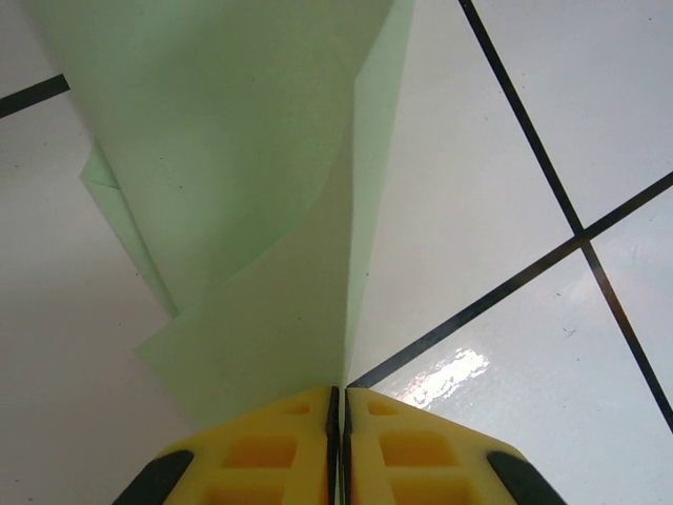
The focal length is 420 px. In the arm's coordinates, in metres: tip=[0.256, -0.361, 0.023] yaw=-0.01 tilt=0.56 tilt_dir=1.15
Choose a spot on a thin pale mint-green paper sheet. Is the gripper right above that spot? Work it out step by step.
Thin pale mint-green paper sheet: at (225, 107)
Where the gripper would land: (326, 388)
Offset right in the picture: about -0.026 m
Offset up in the picture: about 0.072 m
Picture right, in the arm's axes = (cos(yaw), sin(yaw)) = (cos(-0.01), sin(-0.01)) = (1.000, -0.010)
Picture up, in the arm's axes = (-sin(yaw), cos(yaw)) = (0.010, 1.000)
Move = offset right * picture right + offset up * picture up = -0.026 * (1.000, -0.010) + 0.072 * (0.010, 1.000) = (-0.025, 0.072) m
Target = tip + move = (0.256, -0.361) + (-0.025, 0.072) = (0.231, -0.289) m
Length of the move = sqrt((-0.025)^2 + 0.072^2) = 0.076 m
Lined up (within 0.02 m)? 0.076 >= 0.02, so no
